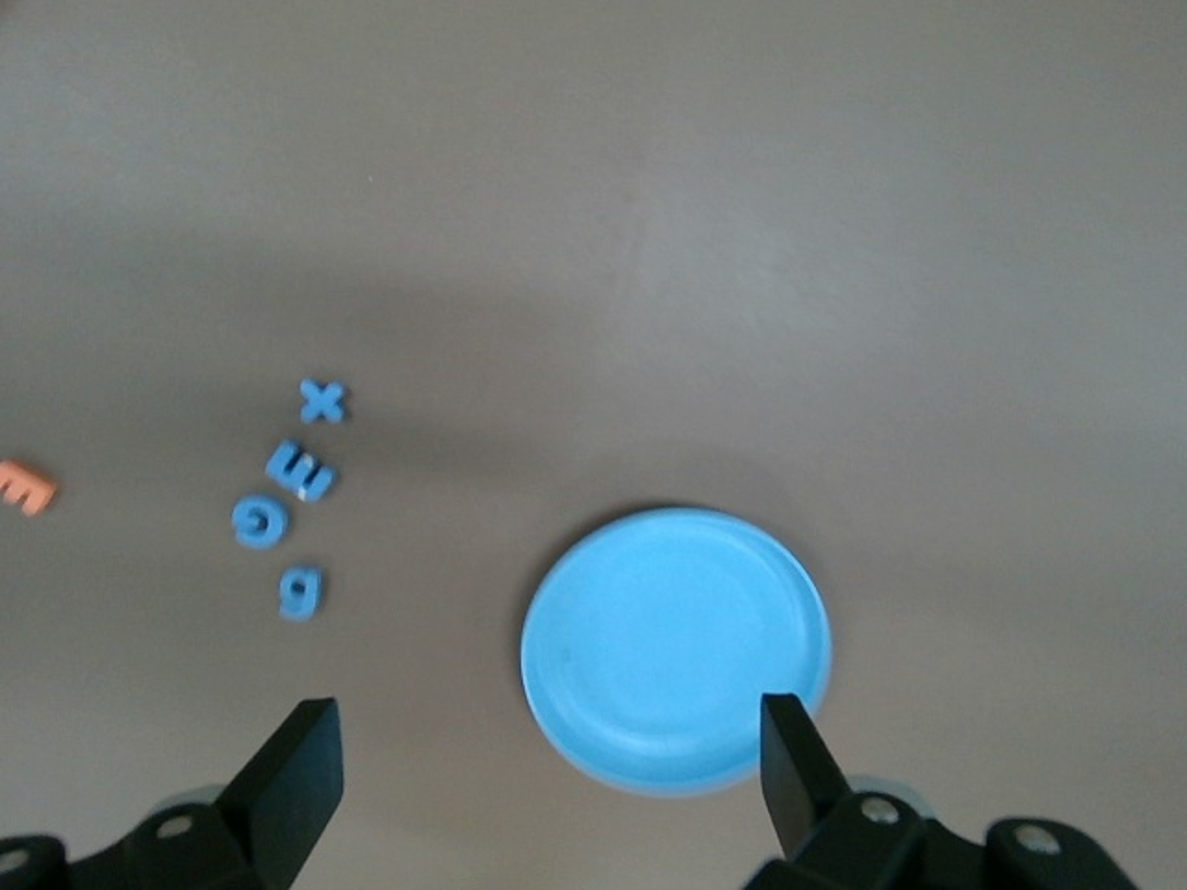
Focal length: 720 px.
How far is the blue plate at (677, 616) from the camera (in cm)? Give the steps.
Real size ≈ 19.9 cm
Edges: (564, 755), (779, 546)
Size in the image = √((779 - 564)² + (755 - 546)²) = 300 px
Distance = focal length · real size / size in the image = 720 · 19.9 / 300 = 47.8 cm
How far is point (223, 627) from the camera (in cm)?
46.9
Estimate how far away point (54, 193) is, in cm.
40.6
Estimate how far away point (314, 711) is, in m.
0.140
